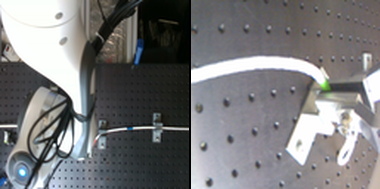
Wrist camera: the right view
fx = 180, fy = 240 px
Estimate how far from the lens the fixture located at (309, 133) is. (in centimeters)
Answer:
roughly 20.3 cm
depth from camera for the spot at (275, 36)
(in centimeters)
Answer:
roughly 18.1 cm
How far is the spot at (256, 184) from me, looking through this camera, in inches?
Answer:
roughly 6.5 in
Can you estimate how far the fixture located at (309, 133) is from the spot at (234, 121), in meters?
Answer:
roughly 0.089 m
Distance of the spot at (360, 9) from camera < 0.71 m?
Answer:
yes
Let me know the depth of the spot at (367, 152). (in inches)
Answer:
roughly 11.6 in
